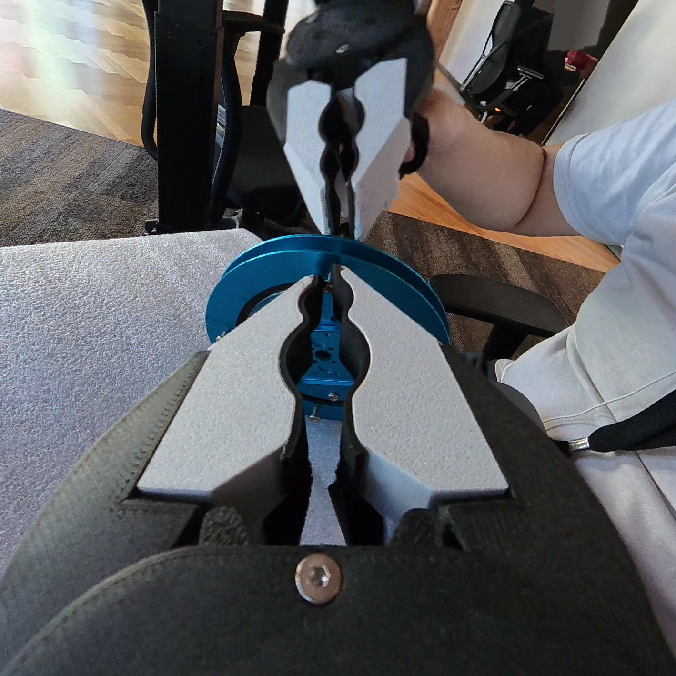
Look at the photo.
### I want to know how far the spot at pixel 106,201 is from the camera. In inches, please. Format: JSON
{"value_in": 55.9}

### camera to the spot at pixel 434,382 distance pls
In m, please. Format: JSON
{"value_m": 0.087}

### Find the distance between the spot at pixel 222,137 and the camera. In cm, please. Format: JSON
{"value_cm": 79.7}

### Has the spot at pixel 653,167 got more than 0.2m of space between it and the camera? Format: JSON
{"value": true}

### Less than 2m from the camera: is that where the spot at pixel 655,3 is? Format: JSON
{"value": false}

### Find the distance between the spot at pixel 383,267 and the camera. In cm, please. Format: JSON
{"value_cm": 15.7}

